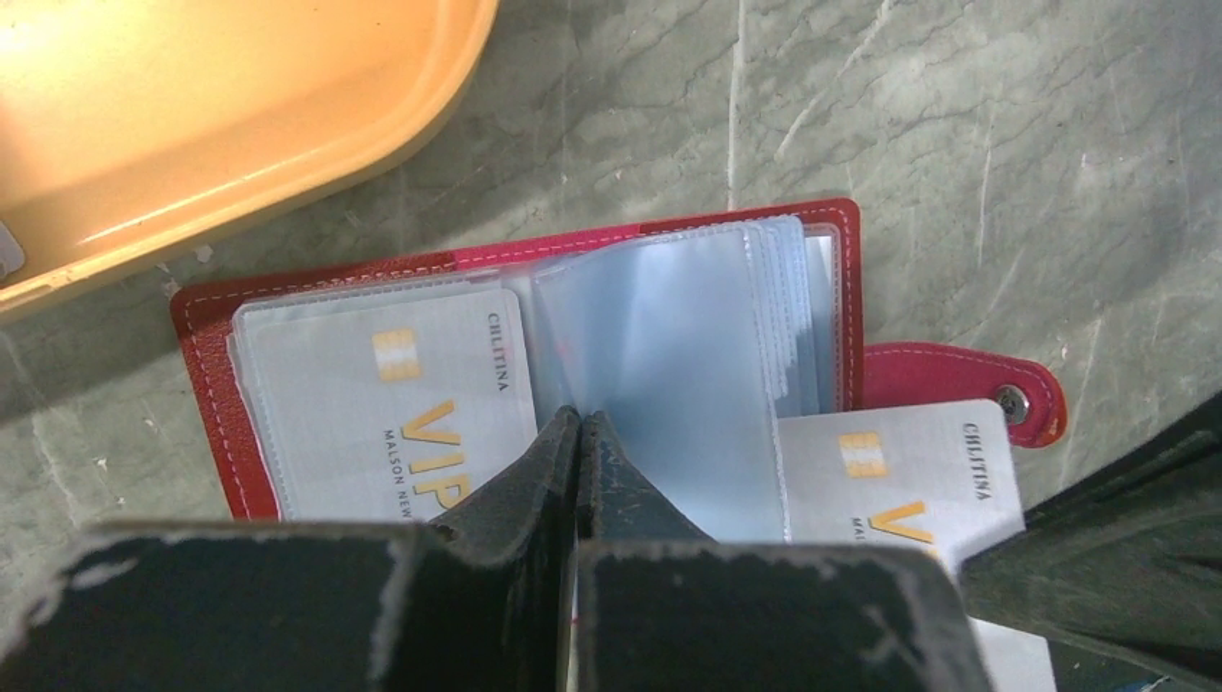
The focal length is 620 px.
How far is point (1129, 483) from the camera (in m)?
0.112
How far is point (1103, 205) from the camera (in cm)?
18.0
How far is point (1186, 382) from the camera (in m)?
0.206
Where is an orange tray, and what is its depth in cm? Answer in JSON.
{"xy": [196, 114], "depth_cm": 12.0}
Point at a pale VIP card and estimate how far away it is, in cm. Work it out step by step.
Position in the image: (388, 388)
Edges: (255, 422), (530, 398)
Size in the image = √((530 - 255)² + (422 - 398)²) = 276 px
True size ≈ 6.0 cm
Depth = focal length · true size / size in the image = 620 · 6.0 / 276 = 13.5 cm
